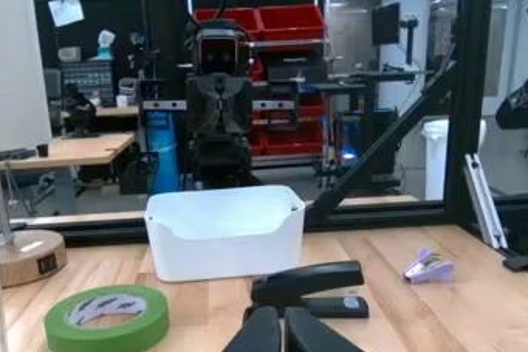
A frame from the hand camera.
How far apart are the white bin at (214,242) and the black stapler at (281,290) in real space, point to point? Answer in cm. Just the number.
12

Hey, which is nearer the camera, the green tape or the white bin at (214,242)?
green tape

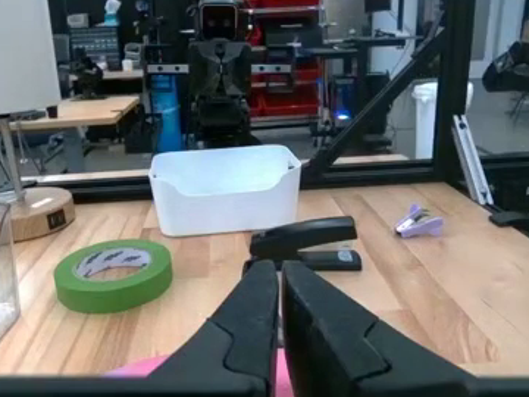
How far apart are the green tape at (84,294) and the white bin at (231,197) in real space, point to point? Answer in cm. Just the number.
22

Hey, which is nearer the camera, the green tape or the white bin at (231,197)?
green tape

